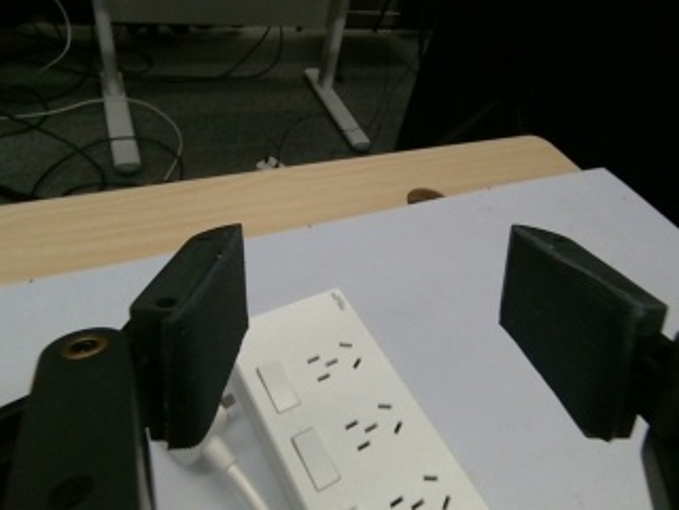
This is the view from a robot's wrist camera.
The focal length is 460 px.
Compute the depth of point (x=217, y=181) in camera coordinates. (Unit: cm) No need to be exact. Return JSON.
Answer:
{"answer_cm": 42}
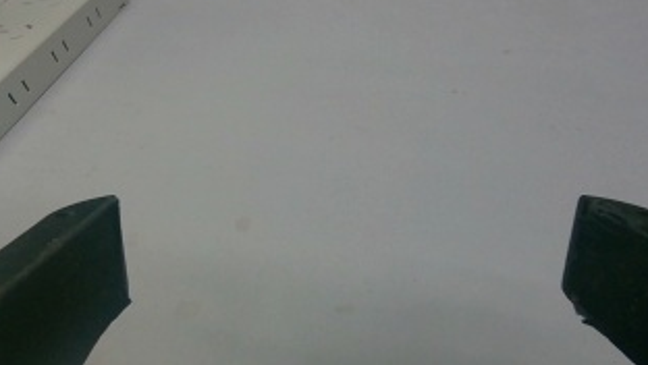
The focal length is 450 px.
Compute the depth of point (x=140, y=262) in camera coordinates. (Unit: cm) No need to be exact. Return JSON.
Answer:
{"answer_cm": 18}
